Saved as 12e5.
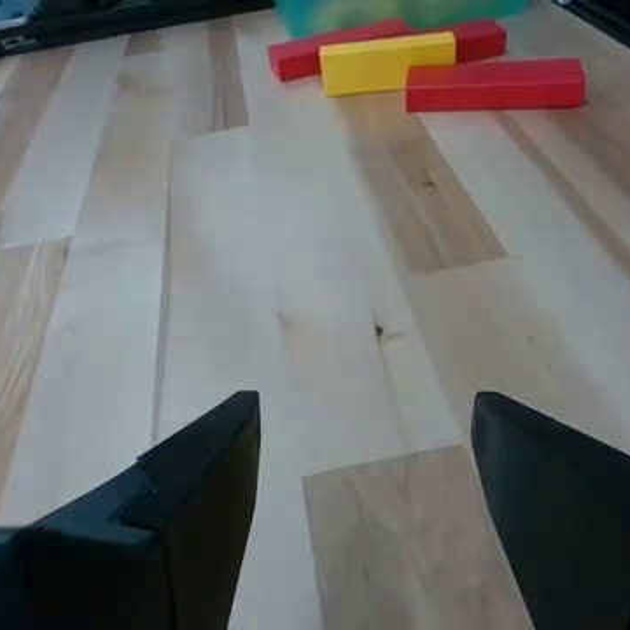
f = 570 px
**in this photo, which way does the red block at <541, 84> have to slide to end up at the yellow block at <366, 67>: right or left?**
left

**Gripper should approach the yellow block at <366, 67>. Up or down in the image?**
up

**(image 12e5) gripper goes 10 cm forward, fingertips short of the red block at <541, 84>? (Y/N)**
Y

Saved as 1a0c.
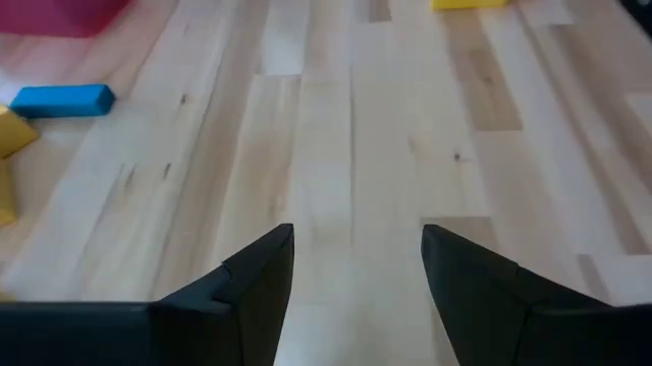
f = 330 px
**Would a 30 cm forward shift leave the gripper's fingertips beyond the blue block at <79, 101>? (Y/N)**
Y

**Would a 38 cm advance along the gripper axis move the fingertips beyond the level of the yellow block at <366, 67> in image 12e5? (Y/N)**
Y

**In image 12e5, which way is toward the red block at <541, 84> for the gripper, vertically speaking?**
up

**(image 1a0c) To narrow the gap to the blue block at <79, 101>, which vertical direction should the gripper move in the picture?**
up

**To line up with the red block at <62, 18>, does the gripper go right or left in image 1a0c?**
left

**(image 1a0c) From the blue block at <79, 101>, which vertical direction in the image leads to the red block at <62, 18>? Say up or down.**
up

